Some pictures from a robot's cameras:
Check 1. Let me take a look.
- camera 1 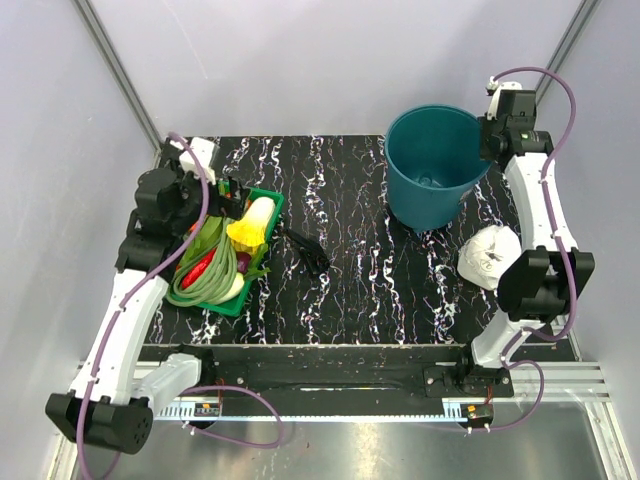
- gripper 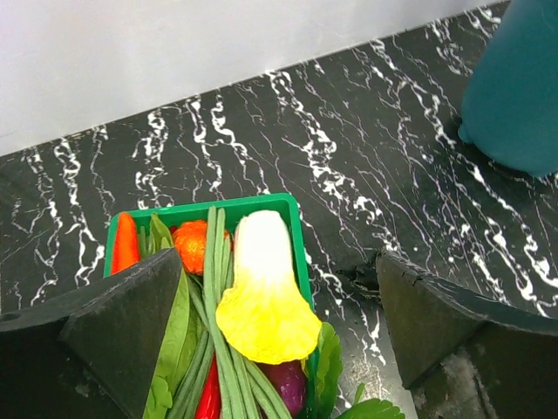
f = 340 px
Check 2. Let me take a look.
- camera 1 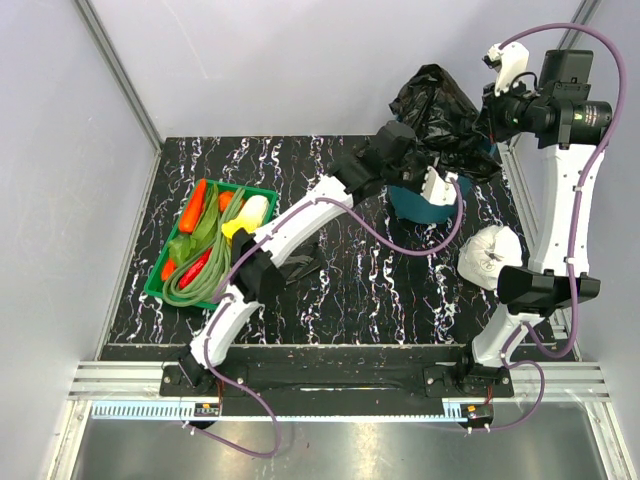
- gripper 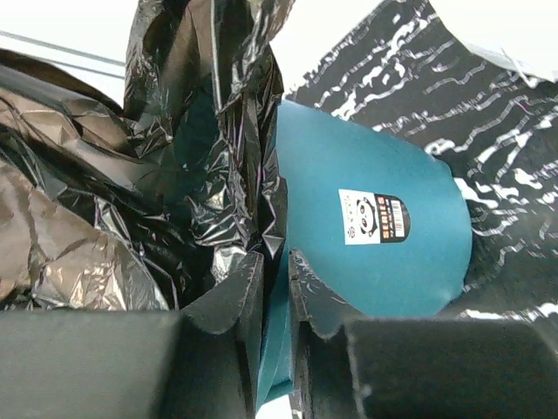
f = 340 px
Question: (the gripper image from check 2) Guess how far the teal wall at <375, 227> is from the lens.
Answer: ~0.201 m

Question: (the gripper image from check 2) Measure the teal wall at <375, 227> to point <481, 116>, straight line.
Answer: ~0.216 m

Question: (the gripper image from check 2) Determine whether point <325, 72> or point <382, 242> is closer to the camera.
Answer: Point <382, 242>

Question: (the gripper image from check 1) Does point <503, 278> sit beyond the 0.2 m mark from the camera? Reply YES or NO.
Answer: YES

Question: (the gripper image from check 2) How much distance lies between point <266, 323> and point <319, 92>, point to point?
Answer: ~0.436 m

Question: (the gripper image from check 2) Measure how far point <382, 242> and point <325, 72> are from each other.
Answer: ~0.368 m

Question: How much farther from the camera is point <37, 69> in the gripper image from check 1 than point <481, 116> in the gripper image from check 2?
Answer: 0.154 m

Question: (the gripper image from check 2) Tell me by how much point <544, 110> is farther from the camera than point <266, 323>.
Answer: ~0.153 m

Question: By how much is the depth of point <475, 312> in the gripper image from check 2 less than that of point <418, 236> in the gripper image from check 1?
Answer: 0.153 m

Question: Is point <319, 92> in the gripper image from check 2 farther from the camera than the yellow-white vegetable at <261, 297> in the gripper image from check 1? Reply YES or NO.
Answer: YES

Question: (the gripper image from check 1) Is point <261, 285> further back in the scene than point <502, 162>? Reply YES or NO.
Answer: NO

